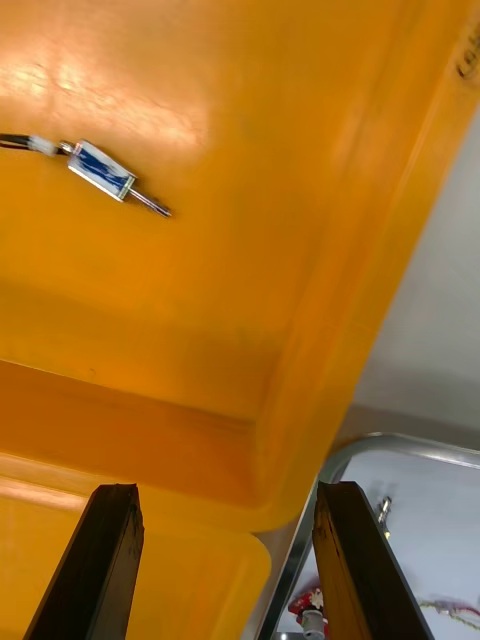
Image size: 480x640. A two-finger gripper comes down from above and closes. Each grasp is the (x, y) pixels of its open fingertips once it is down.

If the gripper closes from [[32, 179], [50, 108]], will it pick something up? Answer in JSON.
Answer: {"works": false, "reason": "misses"}

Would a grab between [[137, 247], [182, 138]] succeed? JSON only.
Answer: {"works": false, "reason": "misses"}

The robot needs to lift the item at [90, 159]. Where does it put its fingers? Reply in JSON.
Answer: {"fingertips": [[89, 201], [126, 138]]}

